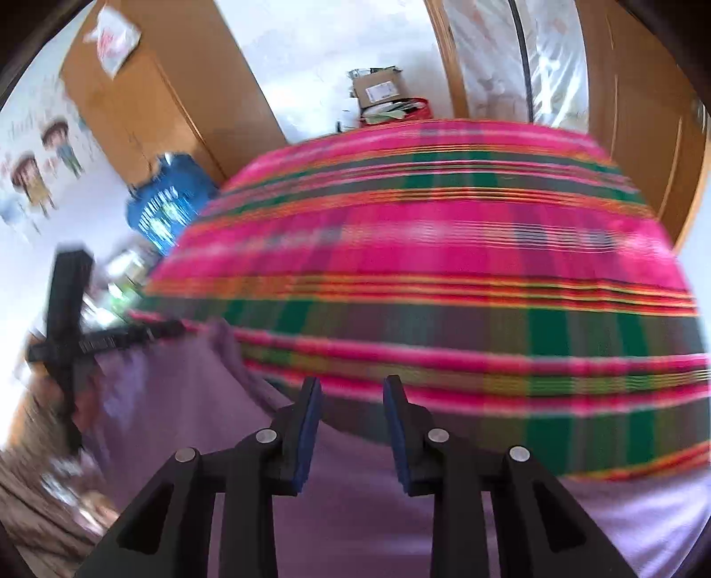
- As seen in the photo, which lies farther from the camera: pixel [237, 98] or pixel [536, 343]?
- Pixel [237, 98].
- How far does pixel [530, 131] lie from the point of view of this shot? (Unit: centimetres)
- Roughly 32.3 cm.
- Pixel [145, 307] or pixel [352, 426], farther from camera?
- Pixel [145, 307].
